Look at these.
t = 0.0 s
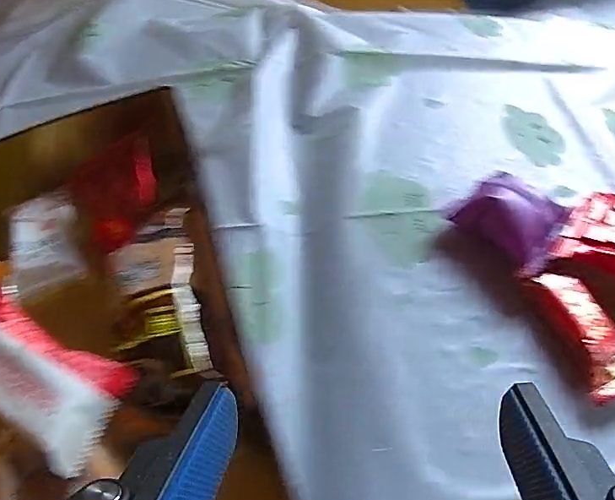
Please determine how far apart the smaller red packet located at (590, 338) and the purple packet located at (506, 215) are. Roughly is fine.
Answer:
76 mm
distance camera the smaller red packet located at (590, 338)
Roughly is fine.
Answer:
211 mm
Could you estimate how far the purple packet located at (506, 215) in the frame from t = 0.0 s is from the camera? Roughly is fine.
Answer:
249 mm
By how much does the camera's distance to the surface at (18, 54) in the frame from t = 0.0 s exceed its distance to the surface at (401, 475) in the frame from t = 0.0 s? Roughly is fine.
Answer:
252 mm
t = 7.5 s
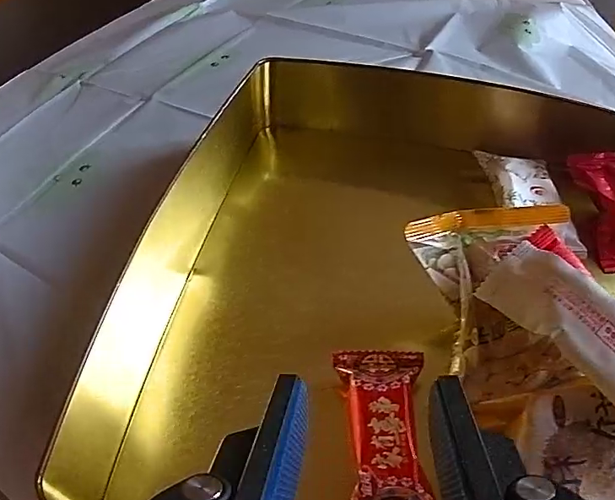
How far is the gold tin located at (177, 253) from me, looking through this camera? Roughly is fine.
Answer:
238 mm
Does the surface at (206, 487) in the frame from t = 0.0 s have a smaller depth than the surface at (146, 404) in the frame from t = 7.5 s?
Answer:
yep
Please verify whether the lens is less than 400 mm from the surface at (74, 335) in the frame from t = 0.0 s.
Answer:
yep
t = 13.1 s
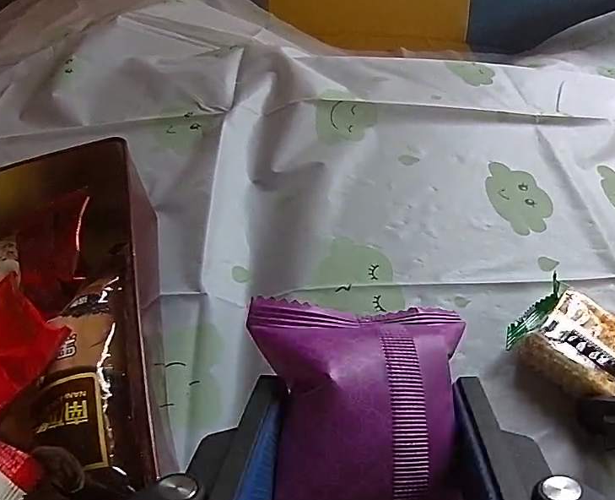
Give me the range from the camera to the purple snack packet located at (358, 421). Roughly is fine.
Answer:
99 mm
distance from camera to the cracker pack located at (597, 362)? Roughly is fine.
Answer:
207 mm
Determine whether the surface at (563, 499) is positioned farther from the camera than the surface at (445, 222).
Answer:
nope
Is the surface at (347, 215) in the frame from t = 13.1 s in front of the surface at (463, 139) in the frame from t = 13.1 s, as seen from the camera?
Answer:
yep
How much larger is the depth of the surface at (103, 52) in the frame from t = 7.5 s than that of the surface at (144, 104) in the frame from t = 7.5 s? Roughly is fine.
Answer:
67 mm
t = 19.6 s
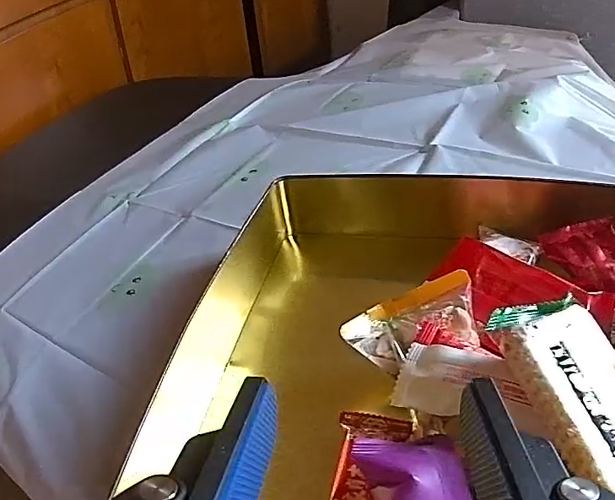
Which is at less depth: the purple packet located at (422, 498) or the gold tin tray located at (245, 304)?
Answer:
the purple packet
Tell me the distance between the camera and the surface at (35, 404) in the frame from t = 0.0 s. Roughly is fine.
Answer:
170 mm
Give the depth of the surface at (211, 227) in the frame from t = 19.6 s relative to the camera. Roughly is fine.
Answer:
433 mm
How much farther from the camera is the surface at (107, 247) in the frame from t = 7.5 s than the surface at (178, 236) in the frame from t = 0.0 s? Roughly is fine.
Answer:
46 mm
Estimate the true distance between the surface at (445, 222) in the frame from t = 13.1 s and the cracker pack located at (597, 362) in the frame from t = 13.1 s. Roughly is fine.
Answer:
123 mm
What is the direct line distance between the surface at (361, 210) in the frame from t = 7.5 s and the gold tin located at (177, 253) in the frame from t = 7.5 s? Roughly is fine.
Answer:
104 mm
